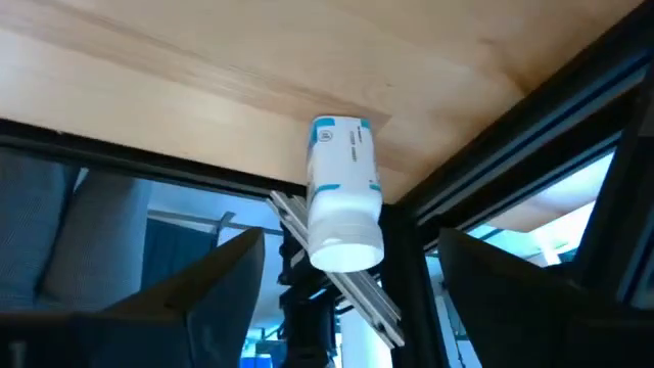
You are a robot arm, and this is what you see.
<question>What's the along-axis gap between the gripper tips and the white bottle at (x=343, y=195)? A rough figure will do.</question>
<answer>Approximately 0.06 m.</answer>
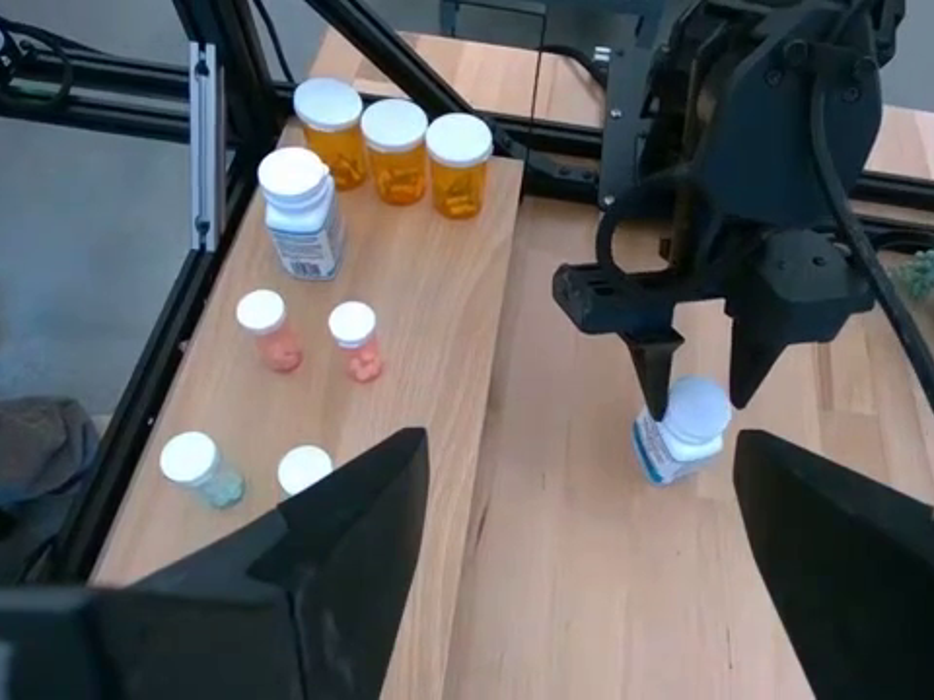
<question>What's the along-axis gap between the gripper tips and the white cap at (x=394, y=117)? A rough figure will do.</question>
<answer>Approximately 0.36 m.</answer>
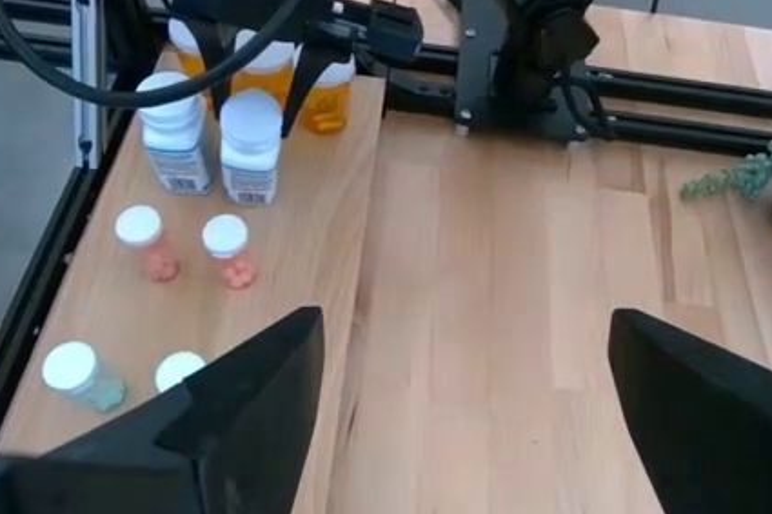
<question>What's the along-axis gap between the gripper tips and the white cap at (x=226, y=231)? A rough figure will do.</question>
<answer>Approximately 0.24 m.</answer>
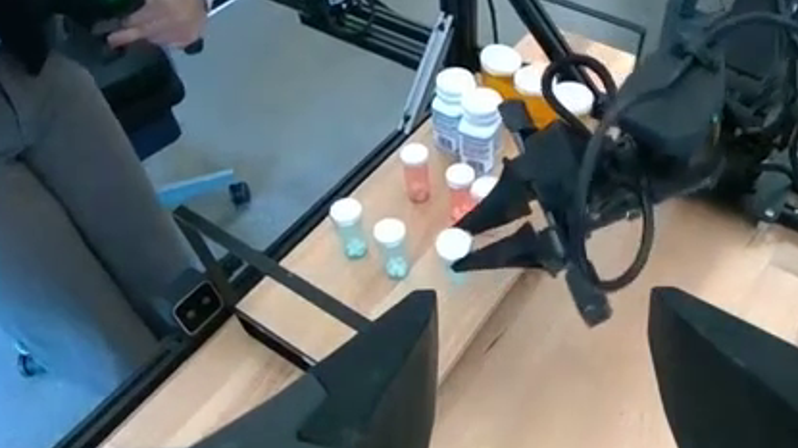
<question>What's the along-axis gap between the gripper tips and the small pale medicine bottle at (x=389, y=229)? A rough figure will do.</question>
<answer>Approximately 0.40 m.</answer>
